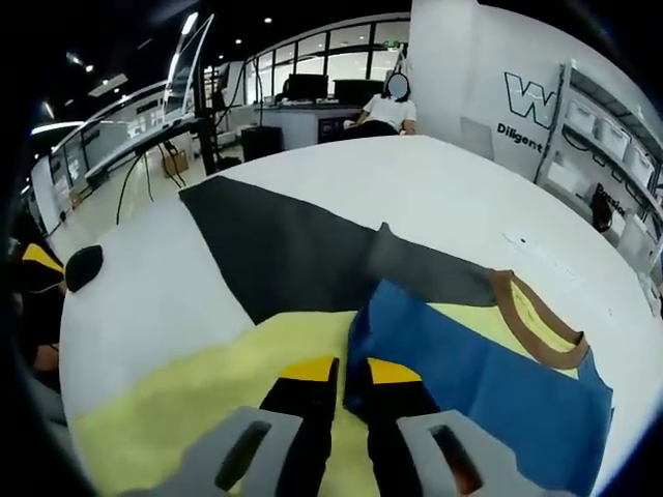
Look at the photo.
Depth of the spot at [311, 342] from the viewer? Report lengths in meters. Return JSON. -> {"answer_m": 0.124}
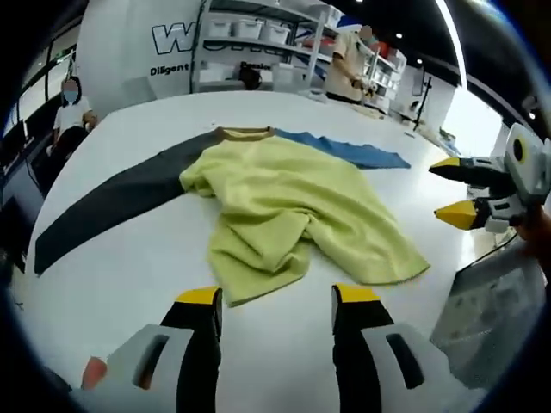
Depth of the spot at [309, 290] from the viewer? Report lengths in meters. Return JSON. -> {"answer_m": 0.159}
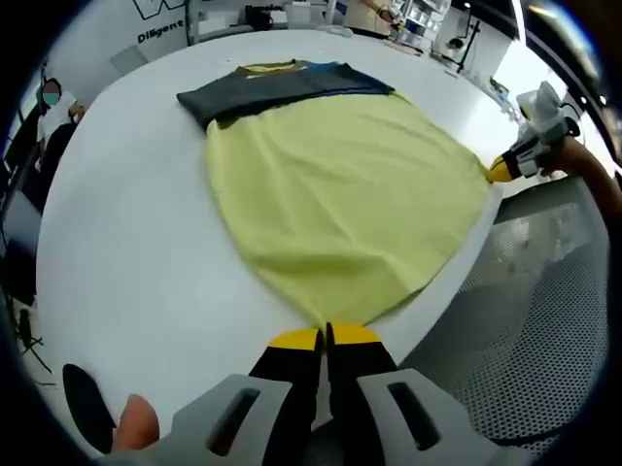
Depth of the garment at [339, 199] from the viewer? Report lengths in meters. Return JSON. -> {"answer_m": 0.166}
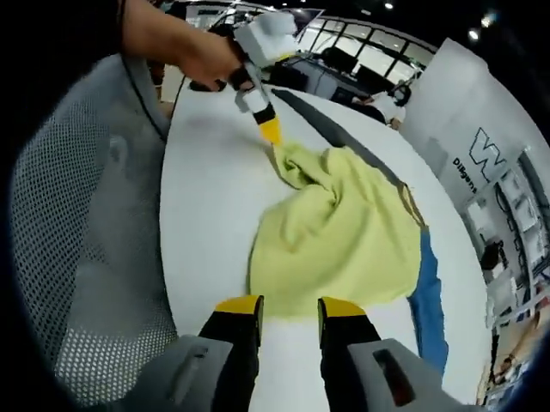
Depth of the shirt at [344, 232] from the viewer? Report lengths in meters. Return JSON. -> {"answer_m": 0.233}
